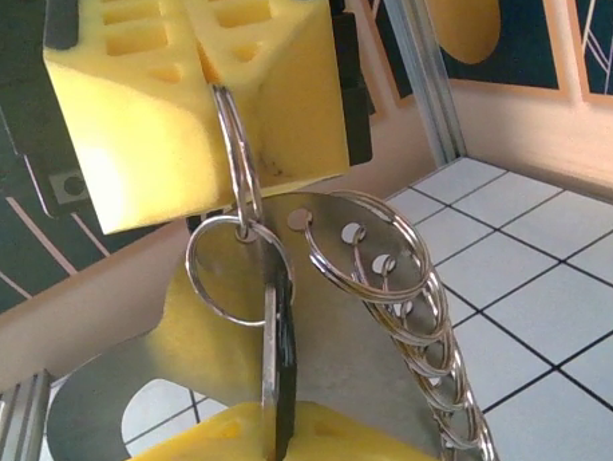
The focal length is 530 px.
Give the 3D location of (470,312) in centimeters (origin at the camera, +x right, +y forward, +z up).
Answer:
(16.2, 53.6, -8.2)

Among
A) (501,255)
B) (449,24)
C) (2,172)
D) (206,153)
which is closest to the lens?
(206,153)

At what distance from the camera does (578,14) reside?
54.5 cm

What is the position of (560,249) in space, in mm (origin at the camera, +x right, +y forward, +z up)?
(261, 565, -20)

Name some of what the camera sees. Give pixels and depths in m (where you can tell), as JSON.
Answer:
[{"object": "thin silvery metal keyring", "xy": [237, 169]}, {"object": "slim dark key", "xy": [277, 342], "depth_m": 0.081}]

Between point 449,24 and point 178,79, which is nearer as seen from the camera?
point 178,79

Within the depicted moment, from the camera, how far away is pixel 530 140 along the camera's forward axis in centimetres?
70.8

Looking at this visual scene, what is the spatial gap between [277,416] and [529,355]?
0.442 metres

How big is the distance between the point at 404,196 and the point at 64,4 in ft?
2.370

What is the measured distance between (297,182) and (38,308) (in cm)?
76.9

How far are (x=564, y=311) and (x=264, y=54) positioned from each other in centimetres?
48.5

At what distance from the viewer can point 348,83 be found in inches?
6.14

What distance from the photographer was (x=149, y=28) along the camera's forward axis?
3.60 inches

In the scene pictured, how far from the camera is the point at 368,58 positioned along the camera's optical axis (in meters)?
0.796

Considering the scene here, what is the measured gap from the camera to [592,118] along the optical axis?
59.6 centimetres

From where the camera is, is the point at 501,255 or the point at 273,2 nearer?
the point at 273,2

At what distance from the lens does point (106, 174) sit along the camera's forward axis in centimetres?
8.7

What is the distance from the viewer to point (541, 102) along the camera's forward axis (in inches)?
25.86
